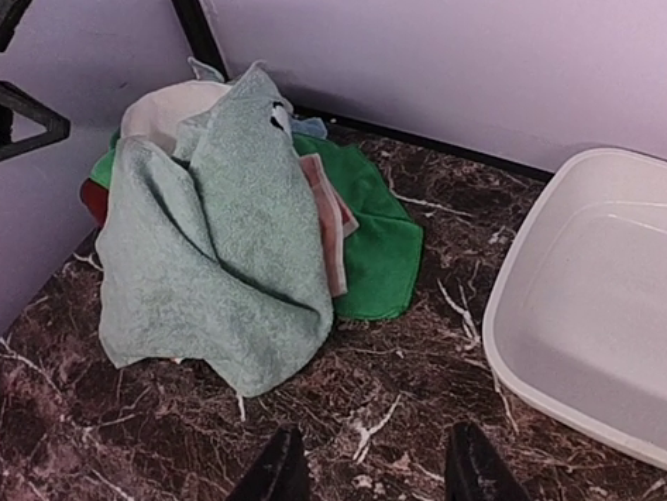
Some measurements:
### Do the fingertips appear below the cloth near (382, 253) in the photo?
yes

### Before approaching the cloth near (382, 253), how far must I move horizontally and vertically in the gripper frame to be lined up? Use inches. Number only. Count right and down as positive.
(0.3, 6.8)

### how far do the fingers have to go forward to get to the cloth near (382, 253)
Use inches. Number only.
13.9

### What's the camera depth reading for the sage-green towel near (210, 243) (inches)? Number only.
14.3

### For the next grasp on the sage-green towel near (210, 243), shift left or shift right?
left

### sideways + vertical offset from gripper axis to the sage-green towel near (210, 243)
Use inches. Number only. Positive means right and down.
(-5.1, 4.0)

